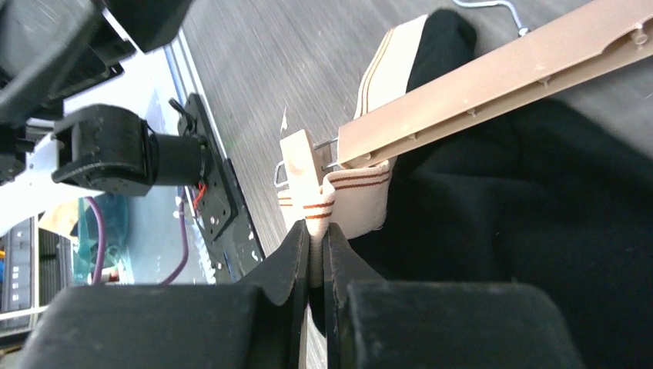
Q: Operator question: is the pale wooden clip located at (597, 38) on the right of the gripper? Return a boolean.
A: true
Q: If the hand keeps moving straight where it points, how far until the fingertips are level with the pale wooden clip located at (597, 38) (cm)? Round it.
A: Around 3 cm to go.
